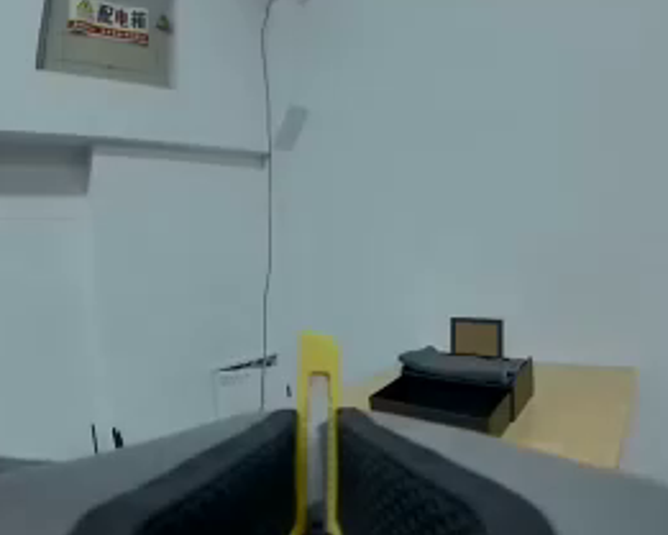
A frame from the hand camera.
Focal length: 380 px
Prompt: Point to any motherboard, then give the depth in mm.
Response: Not in frame

